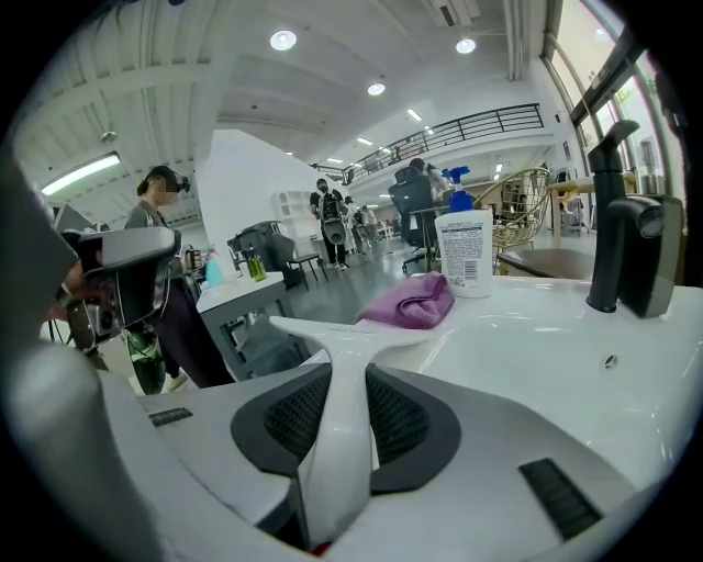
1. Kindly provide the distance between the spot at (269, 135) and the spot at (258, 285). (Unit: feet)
24.3 ft
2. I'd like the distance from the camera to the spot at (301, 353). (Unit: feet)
2.9 ft
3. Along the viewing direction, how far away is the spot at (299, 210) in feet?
11.3 ft
